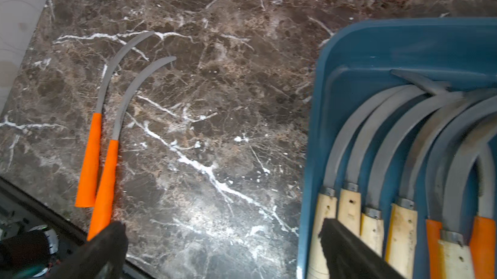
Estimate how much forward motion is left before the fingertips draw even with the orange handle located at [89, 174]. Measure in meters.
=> 0.191 m
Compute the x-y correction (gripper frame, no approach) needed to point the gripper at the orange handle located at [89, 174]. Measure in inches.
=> left by 8.7 in and down by 5.5 in
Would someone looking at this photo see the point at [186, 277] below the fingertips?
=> yes
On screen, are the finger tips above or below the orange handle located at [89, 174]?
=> below
